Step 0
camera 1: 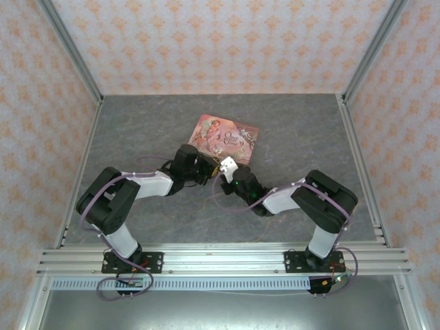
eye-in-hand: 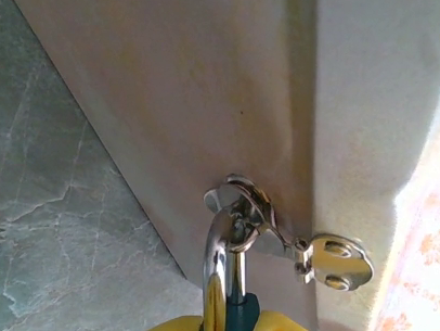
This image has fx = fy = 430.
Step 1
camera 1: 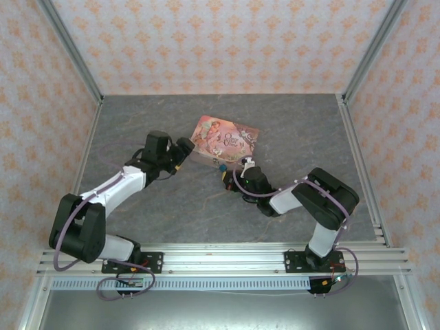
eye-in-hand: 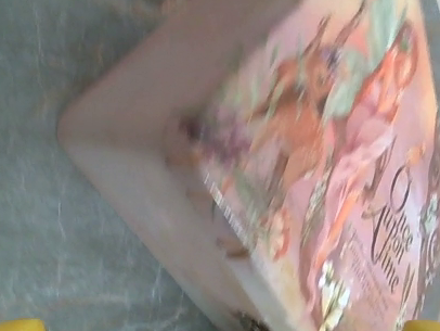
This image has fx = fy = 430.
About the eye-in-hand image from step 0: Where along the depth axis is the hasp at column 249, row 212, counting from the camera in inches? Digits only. 3.1
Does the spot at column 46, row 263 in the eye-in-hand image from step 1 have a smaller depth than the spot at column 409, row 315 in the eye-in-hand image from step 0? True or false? True
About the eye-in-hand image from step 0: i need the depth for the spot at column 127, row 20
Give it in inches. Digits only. 2.6
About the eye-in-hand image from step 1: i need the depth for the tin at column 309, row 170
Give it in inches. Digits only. 6.5
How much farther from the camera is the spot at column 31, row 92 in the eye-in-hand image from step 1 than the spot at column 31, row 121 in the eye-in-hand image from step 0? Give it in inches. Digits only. 2.6
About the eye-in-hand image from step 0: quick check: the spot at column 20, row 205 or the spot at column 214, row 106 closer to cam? spot at column 214, row 106
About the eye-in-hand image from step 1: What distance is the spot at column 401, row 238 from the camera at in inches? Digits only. 9.8
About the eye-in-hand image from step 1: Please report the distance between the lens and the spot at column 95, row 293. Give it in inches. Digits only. 7.8
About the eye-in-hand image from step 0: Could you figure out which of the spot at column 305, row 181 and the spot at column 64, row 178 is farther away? spot at column 64, row 178
